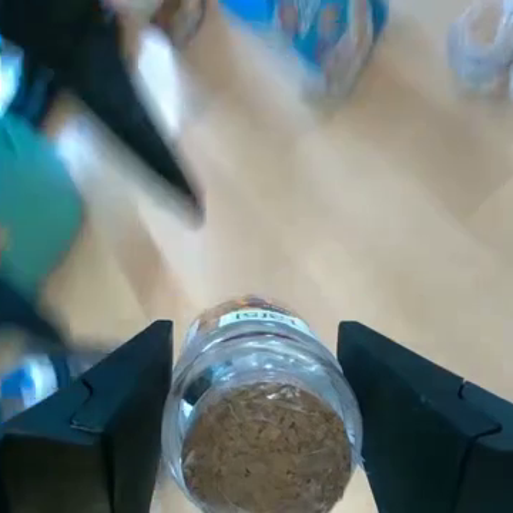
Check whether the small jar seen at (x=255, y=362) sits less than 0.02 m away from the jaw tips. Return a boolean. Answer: false
